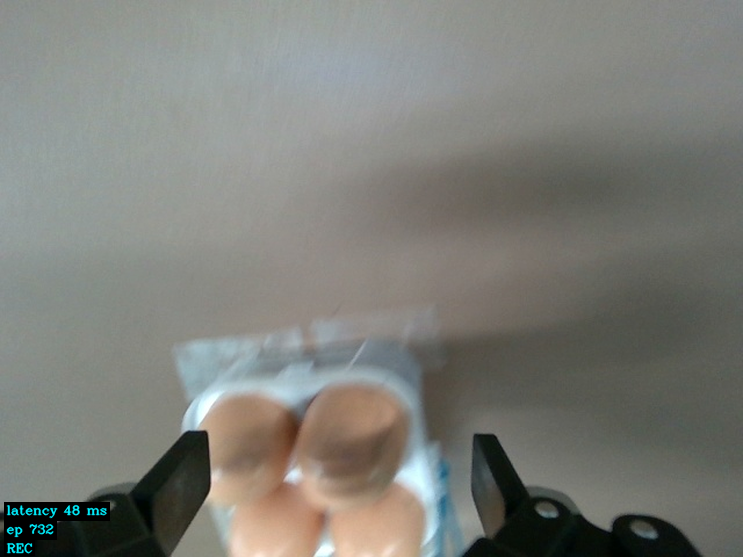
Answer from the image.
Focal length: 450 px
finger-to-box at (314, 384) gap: 1.0 inches
